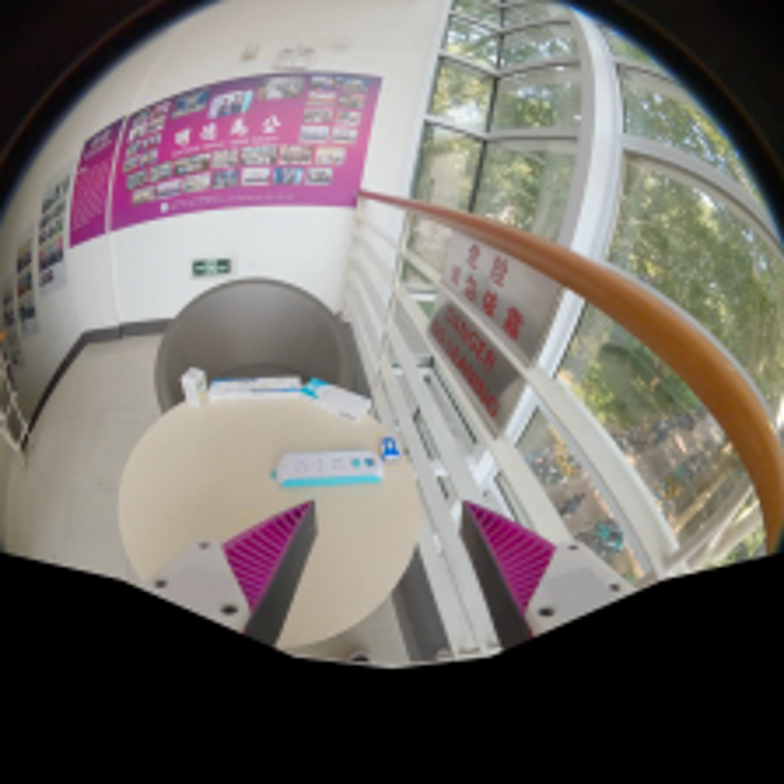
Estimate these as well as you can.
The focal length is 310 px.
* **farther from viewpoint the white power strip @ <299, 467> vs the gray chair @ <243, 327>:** The gray chair
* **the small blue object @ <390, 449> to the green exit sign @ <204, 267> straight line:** 227.4 cm
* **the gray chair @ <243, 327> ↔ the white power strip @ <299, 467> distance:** 91.1 cm
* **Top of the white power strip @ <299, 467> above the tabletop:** 2.9 cm
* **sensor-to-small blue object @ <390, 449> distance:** 60.1 cm
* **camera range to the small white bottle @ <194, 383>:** 57.6 cm
